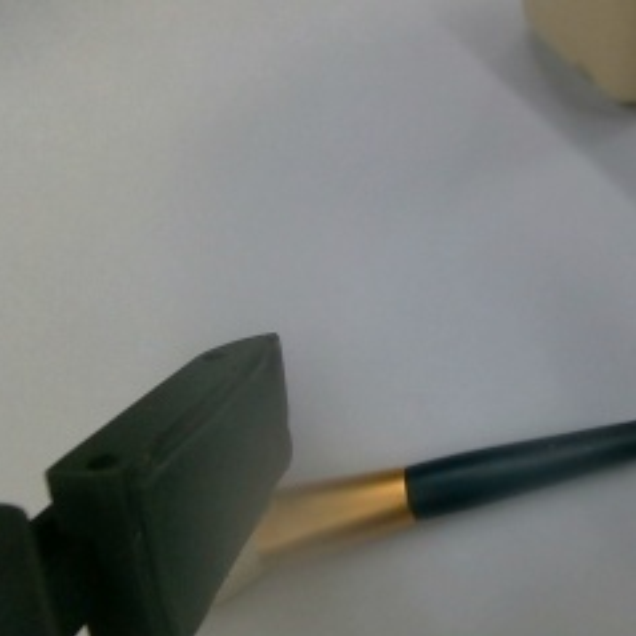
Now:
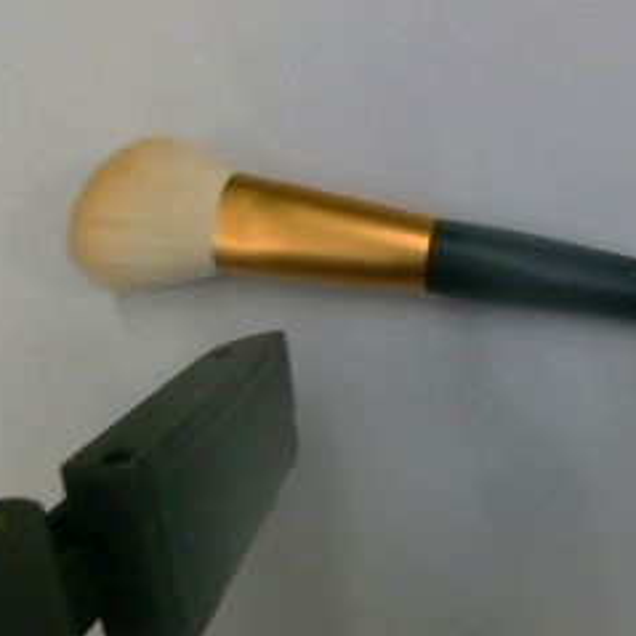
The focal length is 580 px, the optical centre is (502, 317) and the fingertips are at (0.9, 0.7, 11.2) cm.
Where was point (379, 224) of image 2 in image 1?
[368, 486]
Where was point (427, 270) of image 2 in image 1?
[410, 505]
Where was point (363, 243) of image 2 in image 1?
[360, 504]
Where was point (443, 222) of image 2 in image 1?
[410, 467]
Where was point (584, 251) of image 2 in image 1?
[513, 445]
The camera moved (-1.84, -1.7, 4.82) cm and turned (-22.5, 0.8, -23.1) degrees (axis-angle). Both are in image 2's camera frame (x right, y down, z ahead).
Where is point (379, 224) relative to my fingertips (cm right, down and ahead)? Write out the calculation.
Match in image 1: (368, 486)
Lens distortion: small
Corrected for the turn = (368, 486) rotated by (22.5, -0.8, 23.1) degrees = (352, 193)
Shift in y = 193 - 224 = -31 px
Pixels from centre = 193 - 317 = -124 px
Depth = (focal length · move down - pixels from centre · move ahead) / shift = (580 · (-1.7) - (-124) · 4.82) / (-31) = (-986 - (-597.68)) / (-31) = -388.32 / (-31) = 12.5 cm
Right of the camera = (x - centre x) · depth / focal length = (379 - 502) · 12.5 / 580 = -2.7 cm
Down from the camera = (y - centre y) · depth / focal length = (224 - 317) · 12.5 / 580 = -2.0 cm
From the fingertips = (right, down, depth) - fingertips = (-2.7, -2.0, 12.5) - (0.9, 0.7, 11.2) = (-3.6, -2.7, 1.3) cm
Between the fingers? no
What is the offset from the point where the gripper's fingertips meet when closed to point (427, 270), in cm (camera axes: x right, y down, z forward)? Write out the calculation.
Match in image 1: (410, 505)
Lens distortion: small
Corrected for the turn = (410, 505) rotated by (22.5, -0.8, 23.1) degrees = (385, 226)
Shift in y = 226 - 270 = -44 px
Pixels from centre = 226 - 317 = -91 px
Depth = (focal length · move down - pixels from centre · move ahead) / shift = (580 · (-1.7) - (-91) · 4.82) / (-44) = (-986 - (-438.62)) / (-44) = -547.38 / (-44) = 12.4 cm
Right of the camera = (x - centre x) · depth / focal length = (427 - 502) · 12.4 / 580 = -1.6 cm
Down from the camera = (y - centre y) · depth / focal length = (270 - 317) · 12.4 / 580 = -1.0 cm
From the fingertips = (right, down, depth) - fingertips = (-1.6, -1.0, 12.4) - (0.9, 0.7, 11.2) = (-2.5, -1.7, 1.2) cm
Between the fingers? no
